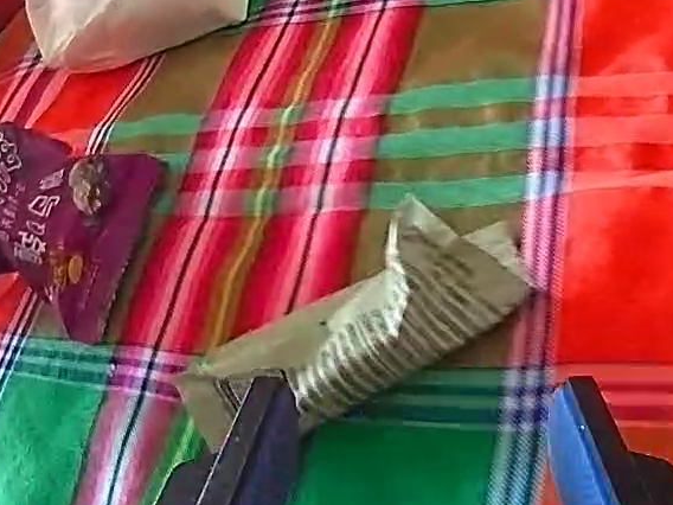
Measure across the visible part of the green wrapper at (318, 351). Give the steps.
Actual size ≈ 8.6 cm
Opposite edges: (198, 431), (509, 224)
Apparent size = √((509 − 198)² + (431 − 224)²) = 374 px
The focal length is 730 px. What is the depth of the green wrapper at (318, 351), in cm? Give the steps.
Distance from the camera = focal length × actual size / apparent size = 730 × 8.6 / 374 = 16.8 cm
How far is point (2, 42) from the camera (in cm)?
33.0
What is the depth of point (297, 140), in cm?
21.1
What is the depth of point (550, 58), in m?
0.20
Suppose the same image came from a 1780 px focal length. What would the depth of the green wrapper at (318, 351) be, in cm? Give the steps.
Distance from the camera = focal length × actual size / apparent size = 1780 × 8.6 / 374 = 40.9 cm
